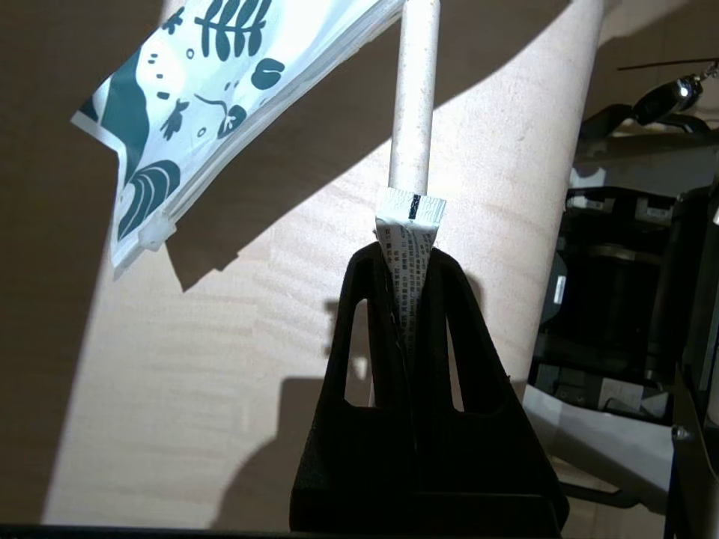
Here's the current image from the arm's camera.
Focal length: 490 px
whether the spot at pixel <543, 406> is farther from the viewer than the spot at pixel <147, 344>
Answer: Yes
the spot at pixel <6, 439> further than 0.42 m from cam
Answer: No
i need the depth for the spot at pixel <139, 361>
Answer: 0.226 m
